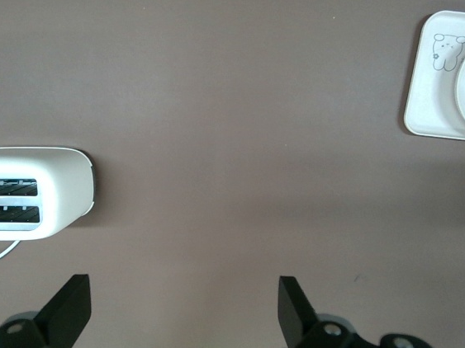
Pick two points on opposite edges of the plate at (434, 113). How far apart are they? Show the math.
Physical span ≈ 22.0 cm
Edges: (434, 14), (434, 136)
Span in the image = 136 − 14 = 122 px
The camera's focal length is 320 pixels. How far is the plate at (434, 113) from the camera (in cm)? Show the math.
Depth = focal length × physical span / span in the image = 320 × 22.0 / 122 = 57.7 cm
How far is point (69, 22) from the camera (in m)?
0.582
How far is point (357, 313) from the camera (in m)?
0.671
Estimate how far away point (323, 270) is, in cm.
65.6
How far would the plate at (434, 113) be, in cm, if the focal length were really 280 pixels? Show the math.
Depth = focal length × physical span / span in the image = 280 × 22.0 / 122 = 50.5 cm
